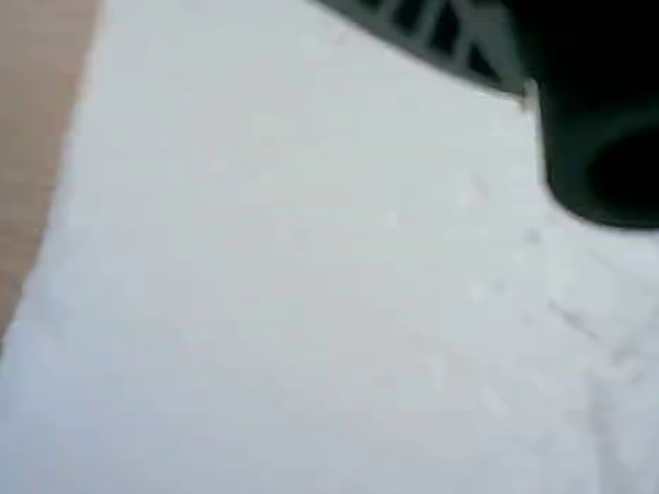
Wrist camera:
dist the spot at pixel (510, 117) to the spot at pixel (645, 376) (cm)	10.4
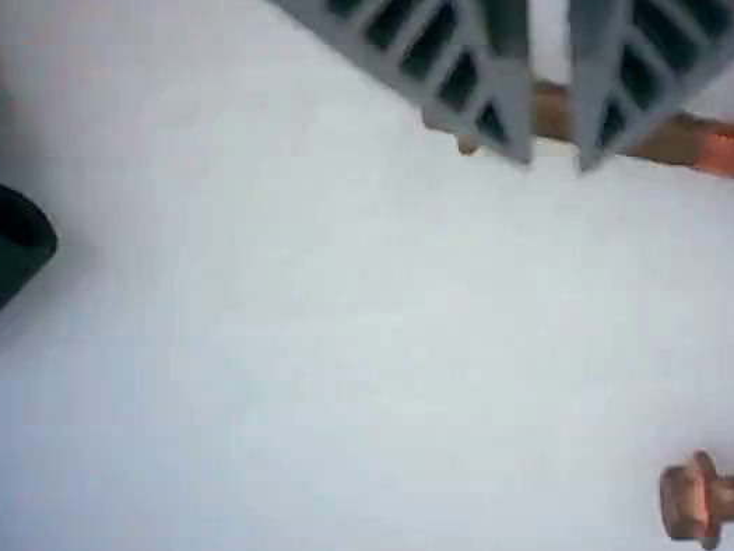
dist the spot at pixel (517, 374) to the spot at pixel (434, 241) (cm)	5.7
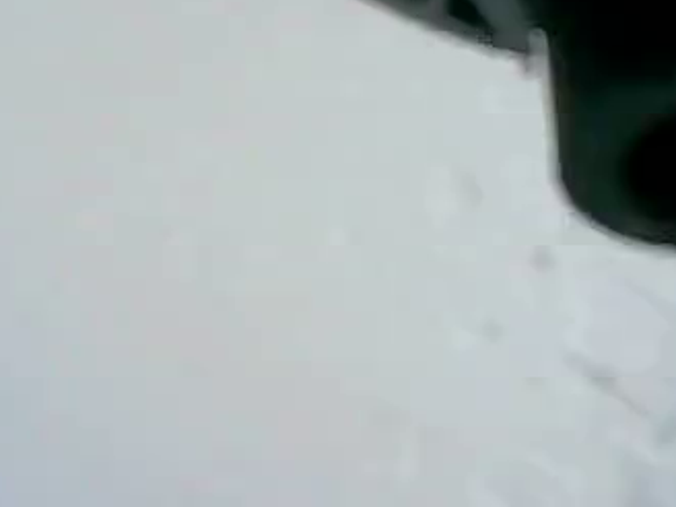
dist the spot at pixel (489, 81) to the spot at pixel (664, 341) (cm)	7.4
